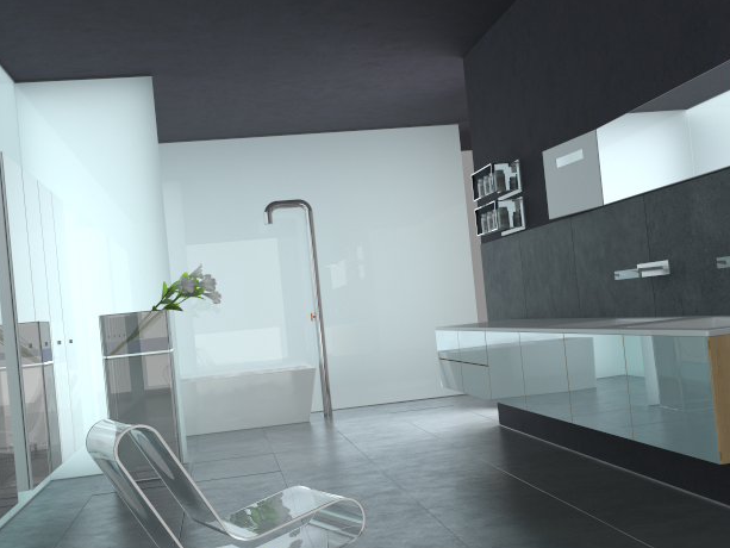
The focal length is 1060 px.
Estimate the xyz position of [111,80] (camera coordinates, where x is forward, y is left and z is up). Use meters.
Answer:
(10.37, 2.43, 1.86)

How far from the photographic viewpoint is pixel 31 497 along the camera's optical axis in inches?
358

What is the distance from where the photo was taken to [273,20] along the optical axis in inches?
351

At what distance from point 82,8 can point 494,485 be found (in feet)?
15.4

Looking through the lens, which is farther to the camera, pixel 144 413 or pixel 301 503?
pixel 144 413

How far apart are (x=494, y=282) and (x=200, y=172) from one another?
5.42 m

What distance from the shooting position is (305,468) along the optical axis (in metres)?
9.12

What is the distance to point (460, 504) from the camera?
6.76m

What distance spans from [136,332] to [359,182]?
5.67 meters

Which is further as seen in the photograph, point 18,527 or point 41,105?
point 41,105

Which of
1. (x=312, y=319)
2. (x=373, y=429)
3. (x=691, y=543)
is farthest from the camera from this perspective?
(x=312, y=319)

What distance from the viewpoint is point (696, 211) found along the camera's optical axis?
5863mm

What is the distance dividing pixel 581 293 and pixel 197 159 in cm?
765

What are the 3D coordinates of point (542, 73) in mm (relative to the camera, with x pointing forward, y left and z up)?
(8379, -1418, 1604)

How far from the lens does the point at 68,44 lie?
912cm

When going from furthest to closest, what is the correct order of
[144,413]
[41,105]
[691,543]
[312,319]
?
[312,319] → [41,105] → [144,413] → [691,543]

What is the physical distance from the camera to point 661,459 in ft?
22.0

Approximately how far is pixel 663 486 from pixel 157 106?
752cm

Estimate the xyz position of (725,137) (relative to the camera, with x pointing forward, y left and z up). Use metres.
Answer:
(5.41, -1.88, 0.71)

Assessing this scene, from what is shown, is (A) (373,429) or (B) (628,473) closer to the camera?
(B) (628,473)

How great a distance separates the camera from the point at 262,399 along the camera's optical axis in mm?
13053

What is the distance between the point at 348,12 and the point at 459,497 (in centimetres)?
417

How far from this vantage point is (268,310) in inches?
563
